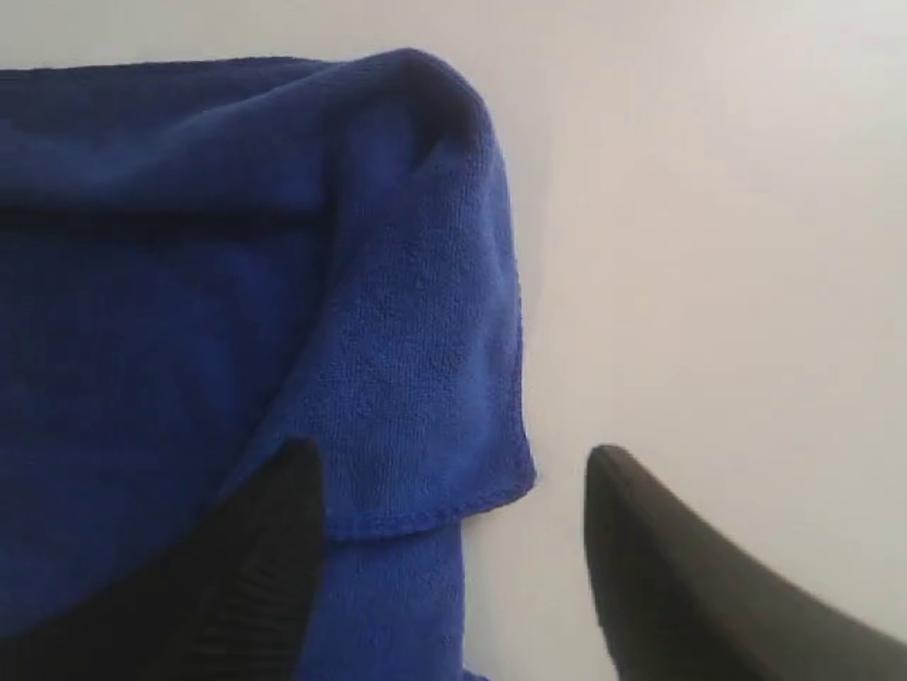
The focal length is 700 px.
Input: Compute the displacement from the fingertips to the blue towel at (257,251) in the end-effector frame. Give it in cm.
Output: left: 6 centimeters, then up: 2 centimeters, then forward: 10 centimeters
